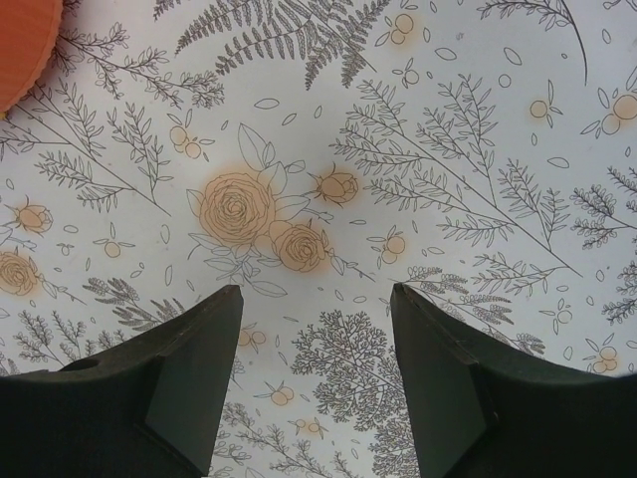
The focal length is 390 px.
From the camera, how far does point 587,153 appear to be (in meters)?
0.20

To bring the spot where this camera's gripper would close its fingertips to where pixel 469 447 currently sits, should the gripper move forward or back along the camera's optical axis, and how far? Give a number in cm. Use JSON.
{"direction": "back", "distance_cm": 7.6}

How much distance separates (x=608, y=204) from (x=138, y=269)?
258 mm

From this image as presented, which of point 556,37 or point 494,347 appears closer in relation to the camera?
point 494,347

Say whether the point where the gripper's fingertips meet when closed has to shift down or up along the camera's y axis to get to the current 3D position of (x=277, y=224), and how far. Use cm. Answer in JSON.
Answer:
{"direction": "up", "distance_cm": 2.9}

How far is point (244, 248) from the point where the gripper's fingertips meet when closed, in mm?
81

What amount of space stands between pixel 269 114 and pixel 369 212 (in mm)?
73

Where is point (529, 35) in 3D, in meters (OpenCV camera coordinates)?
(0.099, -0.098, 0.183)

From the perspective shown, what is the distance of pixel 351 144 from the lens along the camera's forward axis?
0.657 ft

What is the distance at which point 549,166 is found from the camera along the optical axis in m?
0.20

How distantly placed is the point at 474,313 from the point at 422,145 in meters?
0.10

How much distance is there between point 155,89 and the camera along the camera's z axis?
19.7 centimetres

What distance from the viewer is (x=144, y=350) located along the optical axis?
0.08 meters

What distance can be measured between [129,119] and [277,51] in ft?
0.28

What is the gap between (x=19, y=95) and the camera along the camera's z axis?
17.5cm

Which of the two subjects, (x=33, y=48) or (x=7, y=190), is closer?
(x=33, y=48)

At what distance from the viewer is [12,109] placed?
20.3cm

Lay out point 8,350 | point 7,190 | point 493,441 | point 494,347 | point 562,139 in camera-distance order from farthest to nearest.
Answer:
point 8,350, point 7,190, point 562,139, point 494,347, point 493,441

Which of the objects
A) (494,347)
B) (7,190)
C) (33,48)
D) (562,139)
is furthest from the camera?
(7,190)

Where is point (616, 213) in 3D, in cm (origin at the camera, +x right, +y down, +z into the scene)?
(15.6, -1.6, 20.3)

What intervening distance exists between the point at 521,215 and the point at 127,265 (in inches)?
8.64

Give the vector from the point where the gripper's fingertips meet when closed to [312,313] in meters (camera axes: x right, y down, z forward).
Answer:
(-0.003, 0.021, 0.078)

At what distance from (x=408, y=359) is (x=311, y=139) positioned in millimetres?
123

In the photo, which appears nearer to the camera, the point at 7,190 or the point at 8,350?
the point at 7,190

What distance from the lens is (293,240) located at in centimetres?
21.5

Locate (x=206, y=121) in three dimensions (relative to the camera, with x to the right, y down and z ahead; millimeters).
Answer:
(-58, -62, 200)

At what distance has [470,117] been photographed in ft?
0.64
